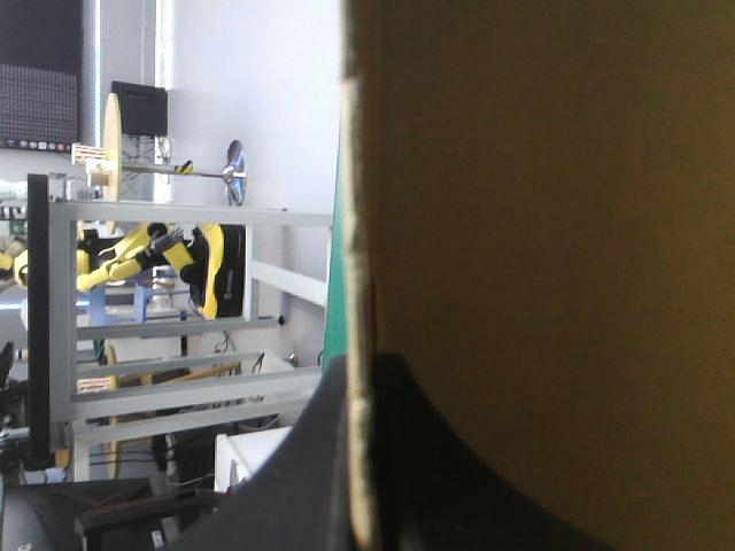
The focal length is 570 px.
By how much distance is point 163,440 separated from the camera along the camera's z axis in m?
2.36

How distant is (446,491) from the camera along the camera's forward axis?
0.07 m

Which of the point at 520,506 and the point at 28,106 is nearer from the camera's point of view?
the point at 520,506

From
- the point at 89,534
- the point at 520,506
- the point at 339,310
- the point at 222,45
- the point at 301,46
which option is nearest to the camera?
the point at 520,506

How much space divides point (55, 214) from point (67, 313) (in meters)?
0.29

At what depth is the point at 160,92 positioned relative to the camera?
5.17 metres

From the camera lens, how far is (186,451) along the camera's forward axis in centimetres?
228.7

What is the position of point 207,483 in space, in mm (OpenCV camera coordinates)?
(-616, 936, 2261)

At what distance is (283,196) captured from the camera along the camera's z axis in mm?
3040

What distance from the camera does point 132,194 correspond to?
5164 millimetres

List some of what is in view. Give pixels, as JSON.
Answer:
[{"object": "brown box", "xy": [551, 173]}]

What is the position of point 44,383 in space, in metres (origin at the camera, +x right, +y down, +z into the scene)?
(-0.879, 0.378, 1.582)

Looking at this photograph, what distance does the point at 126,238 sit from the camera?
3.40 meters

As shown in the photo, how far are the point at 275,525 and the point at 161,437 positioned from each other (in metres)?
2.58

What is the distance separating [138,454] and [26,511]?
92.5 centimetres

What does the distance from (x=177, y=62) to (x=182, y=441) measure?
148.18 inches

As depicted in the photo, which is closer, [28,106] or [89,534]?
[89,534]

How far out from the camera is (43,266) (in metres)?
1.50
